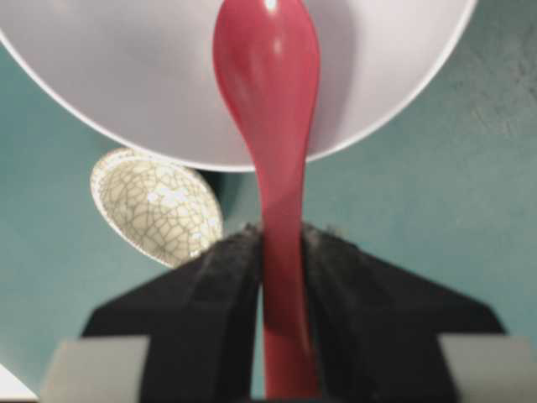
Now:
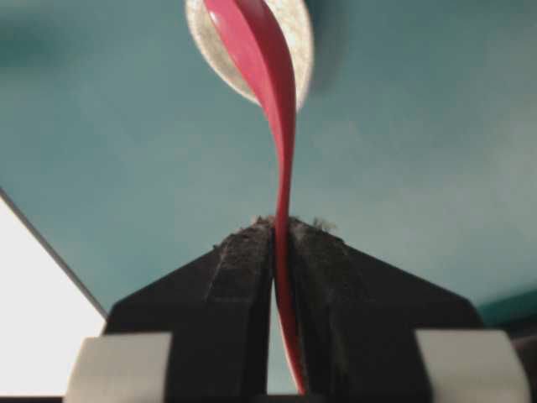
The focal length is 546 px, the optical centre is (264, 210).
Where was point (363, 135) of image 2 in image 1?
hidden
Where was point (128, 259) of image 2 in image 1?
[41, 312]
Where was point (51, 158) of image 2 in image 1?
out of view
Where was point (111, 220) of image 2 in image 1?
[19, 282]
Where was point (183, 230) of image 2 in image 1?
[94, 298]
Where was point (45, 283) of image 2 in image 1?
out of view
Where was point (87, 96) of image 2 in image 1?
out of view
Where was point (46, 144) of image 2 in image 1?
out of view
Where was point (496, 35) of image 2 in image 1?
[411, 192]
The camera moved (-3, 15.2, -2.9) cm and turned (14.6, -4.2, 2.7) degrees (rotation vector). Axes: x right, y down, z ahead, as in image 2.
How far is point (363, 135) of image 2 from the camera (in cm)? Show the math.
In image 1: hidden, so can't triangulate
Depth by eye ≈ 34.2 cm
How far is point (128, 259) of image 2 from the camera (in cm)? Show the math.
In image 1: (41, 312)
Lens distortion: small
Corrected for the turn = (41, 312) rotated by (-14.6, 4.2, -2.7) degrees = (78, 472)
Parallax in y = 472 - 259 = 213 px
Pixels from centre = 472 - 210 = 262 px
Depth = (focal length × move down - pixels from centre × move ahead) / parallax = (546 × 15.2 - 262 × (-2.9)) / 213 = (8299.2 - (-759.8)) / 213 = 9059 / 213 = 42.5 cm
